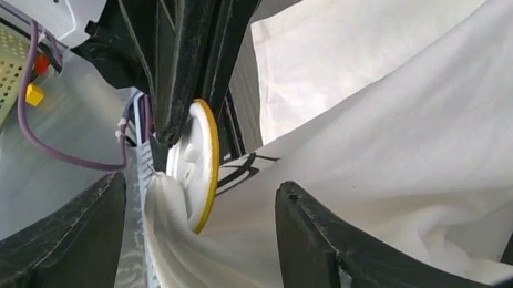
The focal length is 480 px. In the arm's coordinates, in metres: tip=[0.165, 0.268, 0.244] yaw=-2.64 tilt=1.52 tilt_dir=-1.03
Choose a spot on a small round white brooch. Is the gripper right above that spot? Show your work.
Small round white brooch: pixel (195, 162)
Where the gripper would land: (197, 186)
Offset right in the image ~ 0.009 m
Offset up in the image ~ 0.001 m
Image right, in the arm's axes = (cos(yaw), sin(yaw)) = (cos(-2.64), sin(-2.64)) = (-0.877, -0.481)
Image up, in the arm's axes = (-sin(yaw), cos(yaw)) = (0.481, -0.877)
Move = offset right * image right + offset up * image up = 0.009 * (-0.877, -0.481) + 0.001 * (0.481, -0.877) = (-0.007, -0.005) m
New position = tip + move = (0.165, 0.268) + (-0.007, -0.005) = (0.158, 0.263) m
Distance to move = sqrt((-0.007)**2 + (-0.005)**2) = 0.009 m
Lined up (within 0.02 m)? 0.009 < 0.02, so yes
